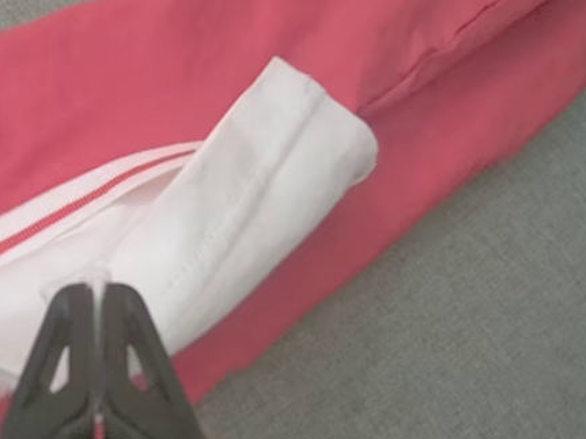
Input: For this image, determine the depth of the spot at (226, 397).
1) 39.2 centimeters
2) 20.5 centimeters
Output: 2)
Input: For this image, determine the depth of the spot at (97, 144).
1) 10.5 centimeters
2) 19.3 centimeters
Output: 2)
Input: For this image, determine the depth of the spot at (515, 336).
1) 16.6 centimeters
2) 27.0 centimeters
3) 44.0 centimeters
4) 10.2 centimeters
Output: 2)
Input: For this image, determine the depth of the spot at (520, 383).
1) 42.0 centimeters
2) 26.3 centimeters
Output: 2)
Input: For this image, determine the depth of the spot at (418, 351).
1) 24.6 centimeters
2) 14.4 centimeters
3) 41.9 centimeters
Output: 1)
